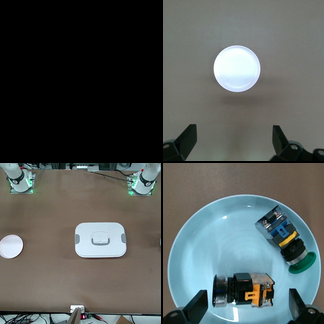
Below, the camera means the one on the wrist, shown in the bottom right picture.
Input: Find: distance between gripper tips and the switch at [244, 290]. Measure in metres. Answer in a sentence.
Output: Distance from the claw tips to the switch at [244, 290] is estimated at 0.017 metres.
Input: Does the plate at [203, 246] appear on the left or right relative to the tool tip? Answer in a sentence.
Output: The plate at [203, 246] lies to the gripper's left.
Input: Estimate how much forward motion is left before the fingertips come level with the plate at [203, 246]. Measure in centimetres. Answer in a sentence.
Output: Looking down the gripper's axis, the fingertips are behind the plate at [203, 246] by 1.7 centimetres.
